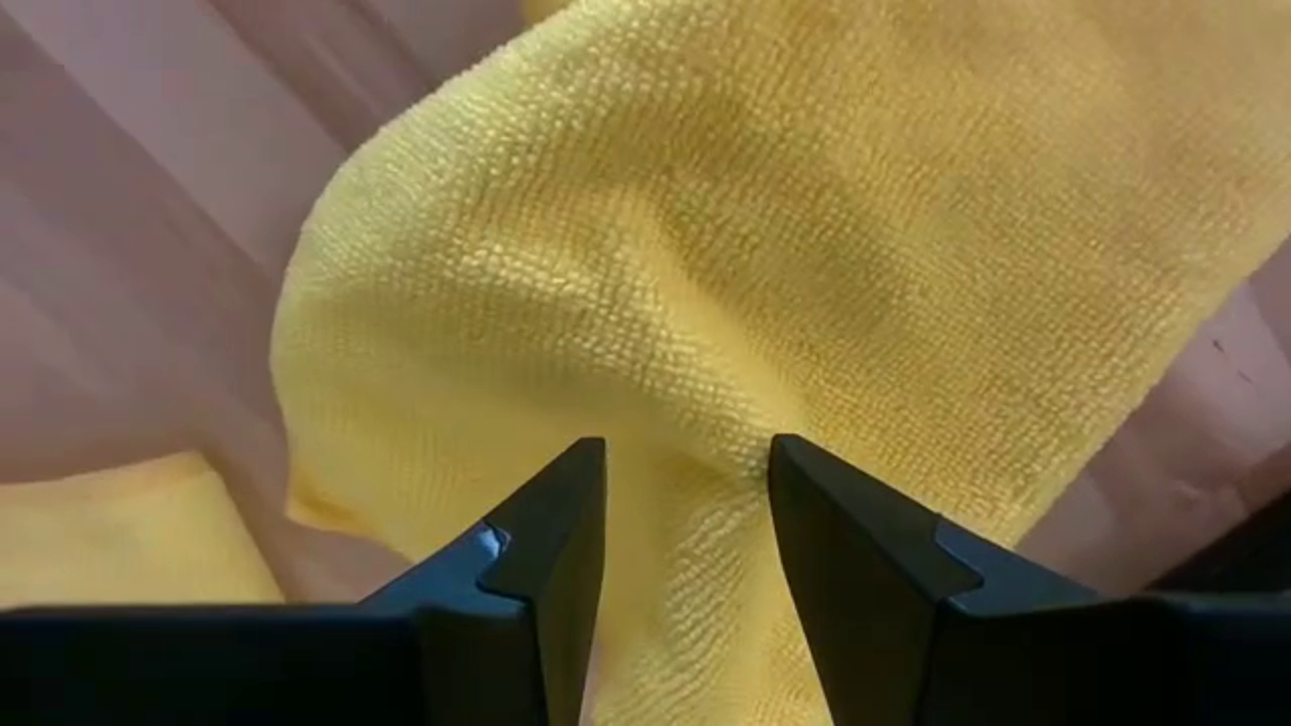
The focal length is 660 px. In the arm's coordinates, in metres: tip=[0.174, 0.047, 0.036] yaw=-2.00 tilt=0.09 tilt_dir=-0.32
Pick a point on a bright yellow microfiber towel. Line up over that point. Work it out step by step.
Bright yellow microfiber towel: at (862, 222)
Going straight down, the gripper lands at: (703, 467)
Error right in the picture: about 0.024 m
Error up in the picture: about 0.041 m
Picture right, in the arm's axes = (cos(yaw), sin(yaw)) = (cos(-2.00), sin(-2.00)) = (-0.416, -0.909)
Picture up, in the arm's axes = (-sin(yaw), cos(yaw)) = (0.909, -0.416)
Move = error right * picture right + error up * picture up = 0.024 * (-0.416, -0.909) + 0.041 * (0.909, -0.416) = (0.027, -0.039) m
Target = tip + move = (0.174, 0.047) + (0.027, -0.039) = (0.201, 0.008) m
Length of the move = sqrt(0.027^2 + (-0.039)^2) = 0.047 m
Lined up before moving (within 0.02 m)? 0.047 >= 0.02, so no
